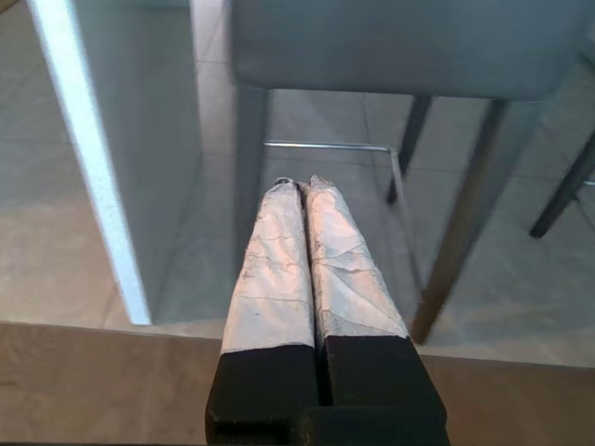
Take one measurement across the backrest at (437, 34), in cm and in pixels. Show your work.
Actual size: about 37.4 cm
Opposite edges: (231, 34), (581, 34)
Apparent size = 581 - 231 = 350 px
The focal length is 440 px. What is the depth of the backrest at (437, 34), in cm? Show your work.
Distance = focal length * actual size / apparent size = 440 * 37.4 / 350 = 47.0 cm
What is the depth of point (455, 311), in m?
0.963
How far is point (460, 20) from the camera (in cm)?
46.0
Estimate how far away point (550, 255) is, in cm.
109.3
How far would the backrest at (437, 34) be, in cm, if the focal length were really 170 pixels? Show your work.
Distance = focal length * actual size / apparent size = 170 * 37.4 / 350 = 18.2 cm
